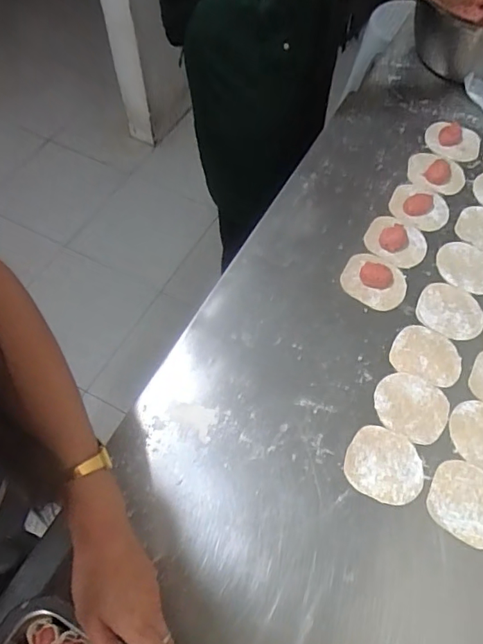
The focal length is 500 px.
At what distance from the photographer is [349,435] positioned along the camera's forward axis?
1.849ft

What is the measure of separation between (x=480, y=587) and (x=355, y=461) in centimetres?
16.3

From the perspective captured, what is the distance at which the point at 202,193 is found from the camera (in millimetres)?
1810

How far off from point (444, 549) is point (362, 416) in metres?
0.155

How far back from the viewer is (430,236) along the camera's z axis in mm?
717

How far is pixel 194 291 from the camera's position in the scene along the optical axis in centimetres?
161.3

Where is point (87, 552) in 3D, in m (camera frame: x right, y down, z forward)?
(-0.126, 0.187, 0.404)

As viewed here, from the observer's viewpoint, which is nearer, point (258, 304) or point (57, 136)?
point (258, 304)

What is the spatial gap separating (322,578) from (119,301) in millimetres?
1284

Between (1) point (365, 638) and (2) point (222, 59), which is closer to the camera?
(1) point (365, 638)

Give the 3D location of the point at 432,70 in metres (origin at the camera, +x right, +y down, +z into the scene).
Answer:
(0.371, -0.489, 0.966)

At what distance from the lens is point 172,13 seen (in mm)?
932

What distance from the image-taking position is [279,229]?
0.735 metres

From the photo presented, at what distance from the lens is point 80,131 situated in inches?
78.84

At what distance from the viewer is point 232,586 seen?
489 millimetres

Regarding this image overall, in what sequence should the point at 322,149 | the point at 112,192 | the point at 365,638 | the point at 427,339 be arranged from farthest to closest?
the point at 112,192 → the point at 322,149 → the point at 427,339 → the point at 365,638

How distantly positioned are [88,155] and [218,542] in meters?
1.839

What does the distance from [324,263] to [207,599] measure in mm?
438

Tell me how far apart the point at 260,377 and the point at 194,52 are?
66.5 centimetres

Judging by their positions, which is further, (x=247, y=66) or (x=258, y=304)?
(x=247, y=66)

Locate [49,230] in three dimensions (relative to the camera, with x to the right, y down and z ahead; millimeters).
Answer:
(-802, -382, 2073)

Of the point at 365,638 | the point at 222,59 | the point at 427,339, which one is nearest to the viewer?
the point at 365,638

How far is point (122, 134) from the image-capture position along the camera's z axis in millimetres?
2016
